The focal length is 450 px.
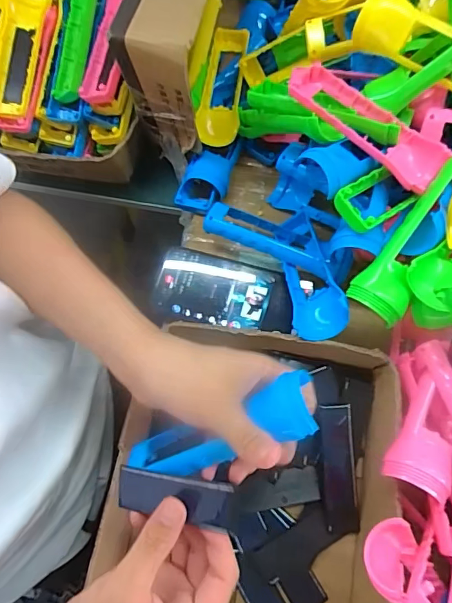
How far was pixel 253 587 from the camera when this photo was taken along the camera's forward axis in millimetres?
402

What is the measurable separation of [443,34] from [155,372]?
36.9 centimetres

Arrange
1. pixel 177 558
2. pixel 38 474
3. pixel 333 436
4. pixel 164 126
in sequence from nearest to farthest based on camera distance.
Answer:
pixel 177 558 → pixel 38 474 → pixel 333 436 → pixel 164 126

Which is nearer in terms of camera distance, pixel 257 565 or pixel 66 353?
pixel 257 565

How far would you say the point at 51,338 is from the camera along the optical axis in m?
0.439

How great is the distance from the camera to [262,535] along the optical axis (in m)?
0.408

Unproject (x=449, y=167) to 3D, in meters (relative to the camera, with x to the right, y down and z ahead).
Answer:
(0.192, -0.115, 0.377)

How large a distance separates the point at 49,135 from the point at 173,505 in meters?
0.455

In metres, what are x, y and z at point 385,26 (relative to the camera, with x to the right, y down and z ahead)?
(0.142, -0.244, 0.389)

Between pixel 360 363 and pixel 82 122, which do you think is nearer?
pixel 360 363

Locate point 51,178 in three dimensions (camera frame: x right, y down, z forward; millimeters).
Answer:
(-227, -161, 583)

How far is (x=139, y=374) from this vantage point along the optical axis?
310 millimetres

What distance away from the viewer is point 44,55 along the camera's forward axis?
0.530m

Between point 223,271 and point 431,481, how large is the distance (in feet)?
0.889

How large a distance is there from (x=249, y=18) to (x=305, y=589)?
654mm

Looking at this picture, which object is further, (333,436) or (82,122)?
(82,122)

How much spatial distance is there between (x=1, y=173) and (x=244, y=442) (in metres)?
0.325

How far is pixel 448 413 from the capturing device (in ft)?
1.196

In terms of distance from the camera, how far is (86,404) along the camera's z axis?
0.448m

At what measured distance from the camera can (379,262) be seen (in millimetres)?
374

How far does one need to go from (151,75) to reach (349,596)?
51.2 cm

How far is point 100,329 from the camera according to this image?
0.335m

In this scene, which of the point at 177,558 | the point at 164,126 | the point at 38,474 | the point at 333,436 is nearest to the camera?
the point at 177,558
